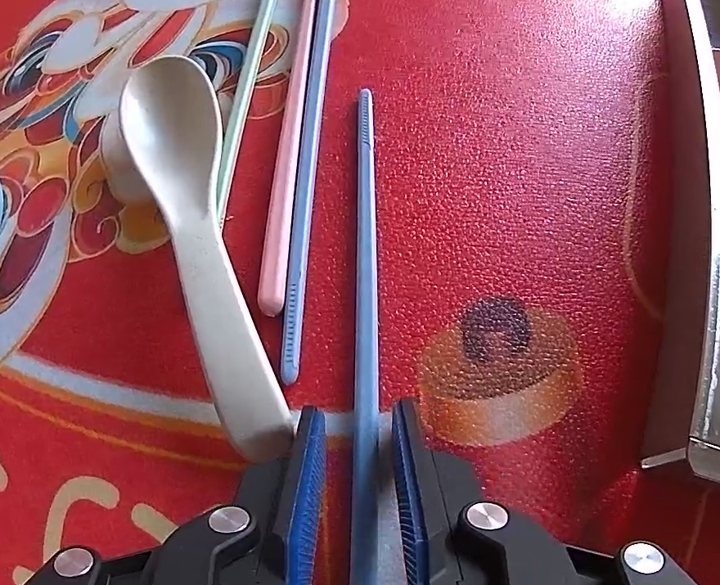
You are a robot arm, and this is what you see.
How far does the camera sit from the spot at (132,45)? Report lengths in metres. -> 0.209
Measure the straight-line distance from the spot at (42,208) to the spot at (441,325). Report lengths in metres. -> 0.156
Straight-line distance, the spot at (600,384) to the spot at (211,564)? Report lengths in metres. -> 0.110
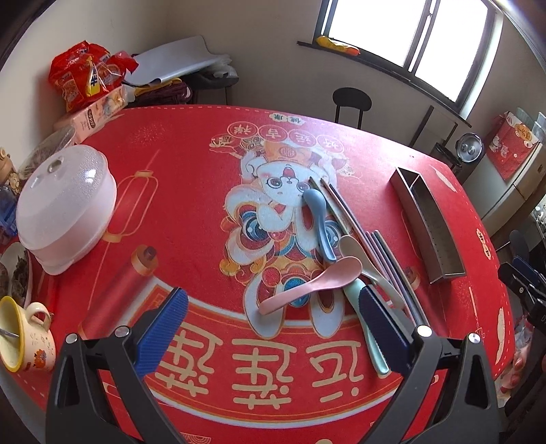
How far does the camera sit from the spot at (258,203)? Report lengths in metres. -> 0.332
Measure the straight-line distance from the spot at (370,120) to the spot at (268,171). Report lengths in metres. -> 1.255
Straight-line distance, the spot at (285,232) to the spot at (222,201)? Report lengths in metres. -> 0.111
